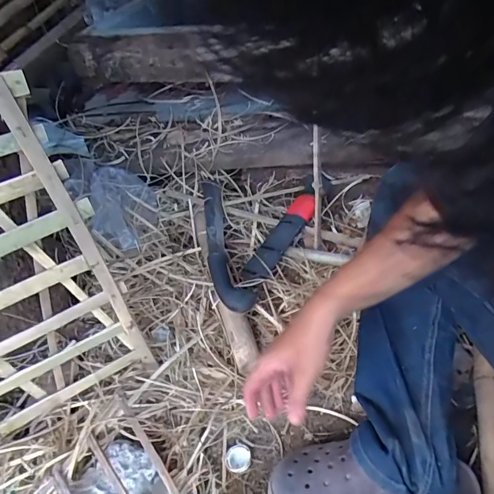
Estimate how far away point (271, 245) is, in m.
0.840
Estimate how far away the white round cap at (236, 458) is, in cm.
61.9
